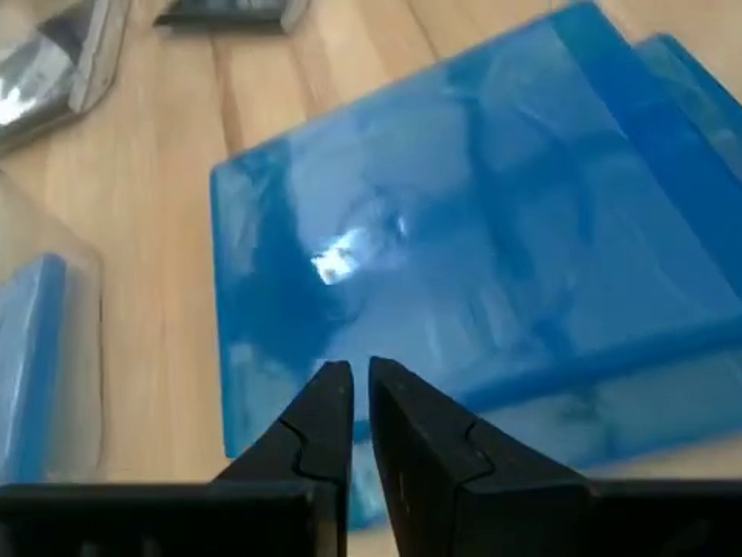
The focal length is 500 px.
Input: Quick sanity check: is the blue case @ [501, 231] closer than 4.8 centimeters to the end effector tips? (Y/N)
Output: N.
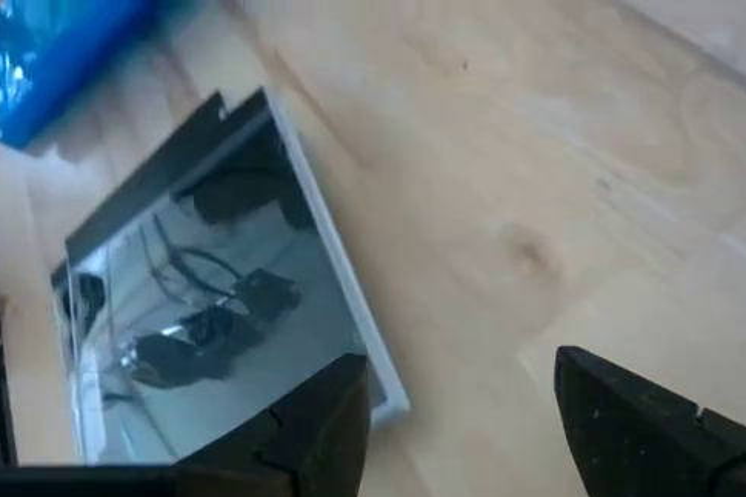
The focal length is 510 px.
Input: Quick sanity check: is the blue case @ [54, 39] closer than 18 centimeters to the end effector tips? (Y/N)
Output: N.
